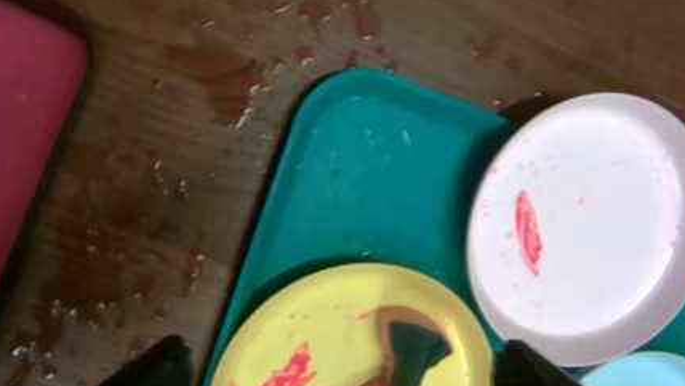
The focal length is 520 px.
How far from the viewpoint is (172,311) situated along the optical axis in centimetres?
31.5

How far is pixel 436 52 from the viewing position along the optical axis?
0.34 m

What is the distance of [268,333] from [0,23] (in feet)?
0.75

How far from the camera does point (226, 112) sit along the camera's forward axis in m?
0.31

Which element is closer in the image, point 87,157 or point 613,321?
point 87,157

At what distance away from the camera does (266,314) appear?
1.037 ft

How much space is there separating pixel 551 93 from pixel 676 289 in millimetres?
166

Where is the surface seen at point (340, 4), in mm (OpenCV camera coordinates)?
(-1, -119, 323)

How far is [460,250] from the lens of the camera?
1.158ft

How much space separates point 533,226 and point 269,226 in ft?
0.58

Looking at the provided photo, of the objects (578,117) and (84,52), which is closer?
(84,52)

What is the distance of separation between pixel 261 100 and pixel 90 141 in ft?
0.33

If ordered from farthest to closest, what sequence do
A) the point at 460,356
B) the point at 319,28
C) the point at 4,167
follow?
1. the point at 460,356
2. the point at 319,28
3. the point at 4,167

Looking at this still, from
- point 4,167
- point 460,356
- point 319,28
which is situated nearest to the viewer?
point 4,167

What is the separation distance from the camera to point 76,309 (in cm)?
30.1

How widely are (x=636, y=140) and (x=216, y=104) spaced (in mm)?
276

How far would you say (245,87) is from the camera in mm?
314

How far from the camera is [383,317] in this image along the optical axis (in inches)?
13.31

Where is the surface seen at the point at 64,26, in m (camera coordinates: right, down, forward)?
(-0.155, -0.093, 0.287)

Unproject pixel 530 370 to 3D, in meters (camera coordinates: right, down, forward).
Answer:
(0.029, 0.028, 0.081)

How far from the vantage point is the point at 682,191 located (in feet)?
1.17

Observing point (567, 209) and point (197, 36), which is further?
point (567, 209)

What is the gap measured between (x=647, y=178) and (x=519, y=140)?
112 mm
